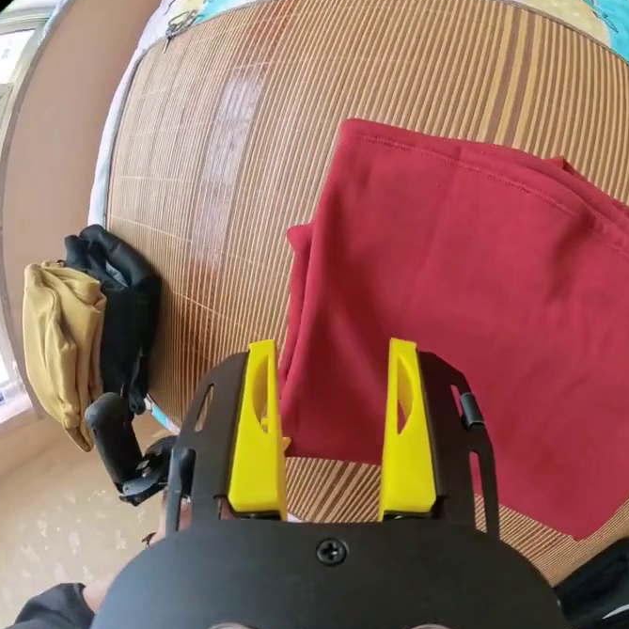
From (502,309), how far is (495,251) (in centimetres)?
4.8

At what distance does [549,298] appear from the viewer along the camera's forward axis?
0.163 metres

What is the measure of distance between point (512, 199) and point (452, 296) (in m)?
0.098

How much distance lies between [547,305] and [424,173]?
0.148m

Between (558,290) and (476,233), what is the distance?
8.5 cm

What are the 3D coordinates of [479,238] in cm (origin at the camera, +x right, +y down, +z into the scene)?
(13.1, -6.5, 18.3)

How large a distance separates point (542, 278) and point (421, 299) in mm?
105

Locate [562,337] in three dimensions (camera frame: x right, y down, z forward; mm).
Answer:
(210, 12, 161)

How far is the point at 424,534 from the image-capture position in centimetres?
3.9

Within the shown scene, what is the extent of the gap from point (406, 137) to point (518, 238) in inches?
4.80

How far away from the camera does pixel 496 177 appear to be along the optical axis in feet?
0.547

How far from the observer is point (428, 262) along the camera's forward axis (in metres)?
0.201

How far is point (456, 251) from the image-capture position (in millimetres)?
192

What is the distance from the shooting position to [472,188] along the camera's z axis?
180mm

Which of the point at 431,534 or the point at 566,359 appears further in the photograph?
the point at 566,359

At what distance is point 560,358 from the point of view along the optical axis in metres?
0.162

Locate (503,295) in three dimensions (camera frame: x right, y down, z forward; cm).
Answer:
(15.2, -1.9, 17.9)

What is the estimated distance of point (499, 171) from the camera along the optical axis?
0.164m

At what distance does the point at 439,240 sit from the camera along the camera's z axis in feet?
0.647
